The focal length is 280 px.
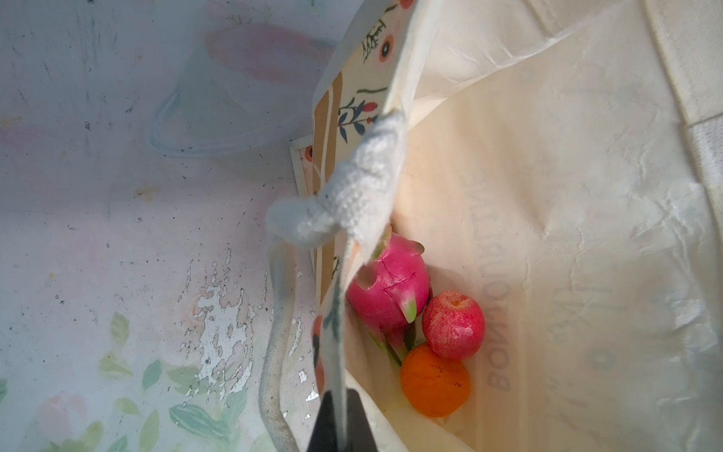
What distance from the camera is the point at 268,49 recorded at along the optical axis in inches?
13.88

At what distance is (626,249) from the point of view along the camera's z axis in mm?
219

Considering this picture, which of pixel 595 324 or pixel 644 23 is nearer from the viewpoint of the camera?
pixel 644 23

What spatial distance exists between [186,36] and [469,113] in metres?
0.327

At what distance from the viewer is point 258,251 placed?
316 mm

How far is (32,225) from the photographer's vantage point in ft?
0.797

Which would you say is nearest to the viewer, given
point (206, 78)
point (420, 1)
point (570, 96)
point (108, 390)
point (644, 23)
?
point (420, 1)

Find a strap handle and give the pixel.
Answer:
[361, 184]

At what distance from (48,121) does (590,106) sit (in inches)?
18.24

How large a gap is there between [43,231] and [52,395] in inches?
5.68

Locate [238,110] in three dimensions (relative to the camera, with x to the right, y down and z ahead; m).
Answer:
(-0.150, -0.129, 0.328)

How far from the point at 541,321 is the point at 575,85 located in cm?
16.9

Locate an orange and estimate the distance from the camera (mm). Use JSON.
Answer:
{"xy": [434, 379], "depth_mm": 237}

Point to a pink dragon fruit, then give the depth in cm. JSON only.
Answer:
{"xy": [386, 287], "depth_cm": 24.6}

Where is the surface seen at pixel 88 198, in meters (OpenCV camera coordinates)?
(-0.276, -0.026, 0.262)

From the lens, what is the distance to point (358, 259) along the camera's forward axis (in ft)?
0.268

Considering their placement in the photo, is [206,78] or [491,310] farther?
[206,78]

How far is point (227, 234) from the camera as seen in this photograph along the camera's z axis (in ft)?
1.003

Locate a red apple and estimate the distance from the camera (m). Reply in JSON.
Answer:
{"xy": [454, 325], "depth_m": 0.245}

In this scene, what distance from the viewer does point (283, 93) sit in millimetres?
353

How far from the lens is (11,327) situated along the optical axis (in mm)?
228
